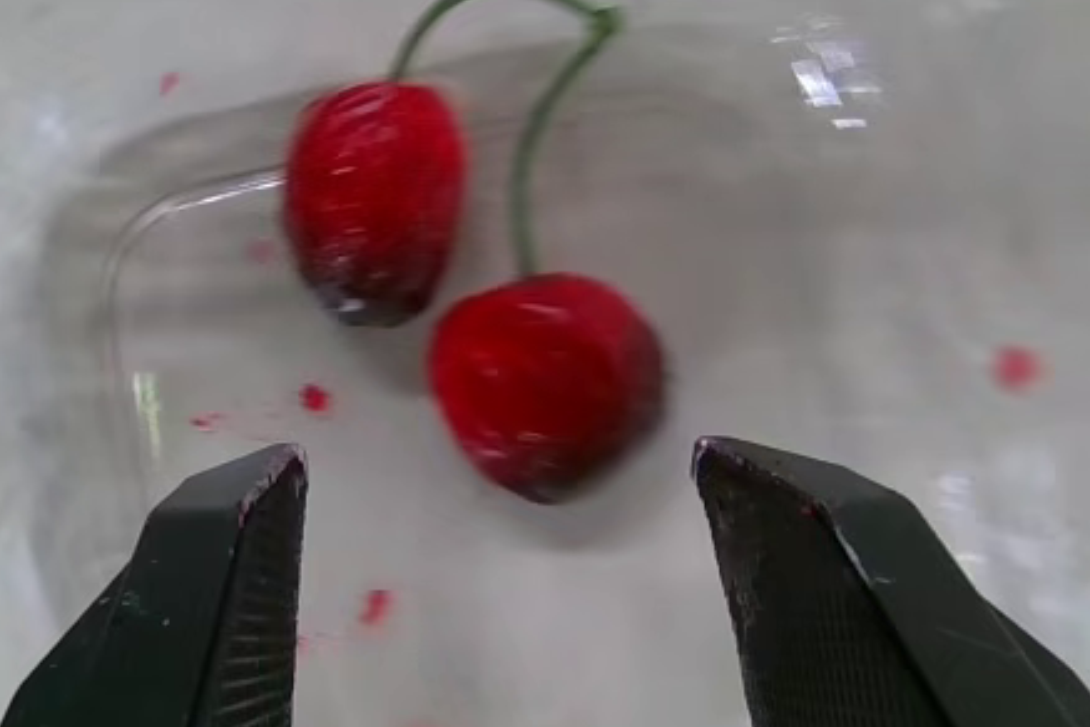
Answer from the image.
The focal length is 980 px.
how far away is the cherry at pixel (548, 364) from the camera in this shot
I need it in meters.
Approximately 0.124 m.
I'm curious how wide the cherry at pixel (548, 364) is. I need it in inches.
Looks like 1.2 in.
